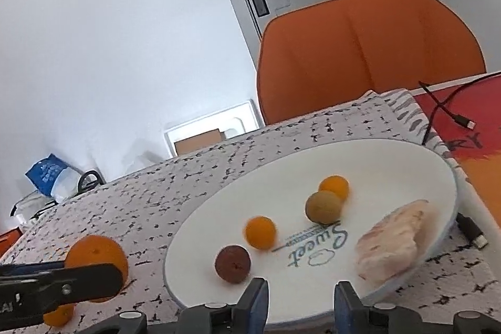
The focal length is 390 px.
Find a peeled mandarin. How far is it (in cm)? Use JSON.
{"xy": [260, 230], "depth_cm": 29.2}
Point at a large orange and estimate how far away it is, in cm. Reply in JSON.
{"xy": [94, 250], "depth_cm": 21.1}
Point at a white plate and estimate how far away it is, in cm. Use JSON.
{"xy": [388, 174], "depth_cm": 30.0}
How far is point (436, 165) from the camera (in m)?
0.259
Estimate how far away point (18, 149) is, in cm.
188.4
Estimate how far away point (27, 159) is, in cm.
191.7
